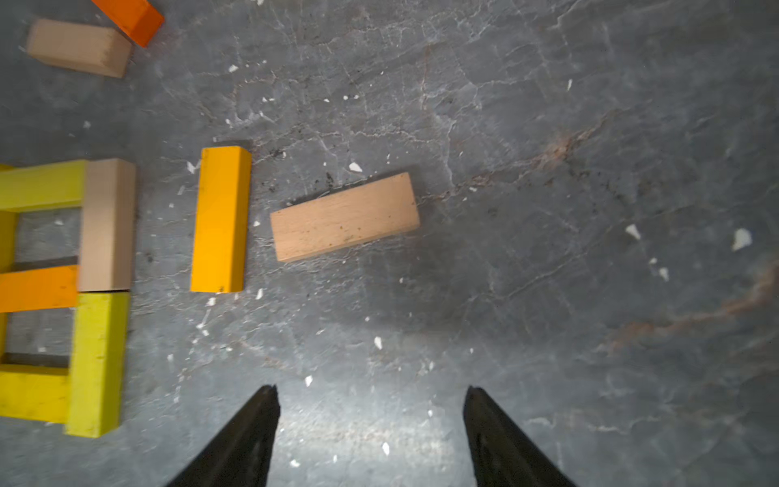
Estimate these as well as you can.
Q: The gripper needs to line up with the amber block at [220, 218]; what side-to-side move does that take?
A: left: 10.4 centimeters
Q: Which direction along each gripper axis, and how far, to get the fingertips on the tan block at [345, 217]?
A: left: 2.0 centimeters, up: 2.7 centimeters, forward: 9.3 centimeters
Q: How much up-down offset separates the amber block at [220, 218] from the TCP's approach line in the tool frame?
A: up: 2.1 centimeters
